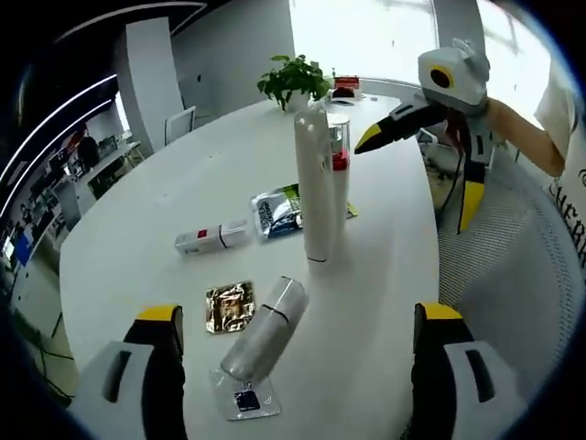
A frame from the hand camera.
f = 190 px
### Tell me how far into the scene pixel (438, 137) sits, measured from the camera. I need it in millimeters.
1238 millimeters

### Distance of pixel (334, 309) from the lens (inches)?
7.7 inches

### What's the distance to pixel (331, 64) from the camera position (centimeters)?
174.6 centimeters

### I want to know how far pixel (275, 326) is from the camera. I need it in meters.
0.164 meters

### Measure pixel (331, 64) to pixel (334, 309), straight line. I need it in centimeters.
252.1 centimeters

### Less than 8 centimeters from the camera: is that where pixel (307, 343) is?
no

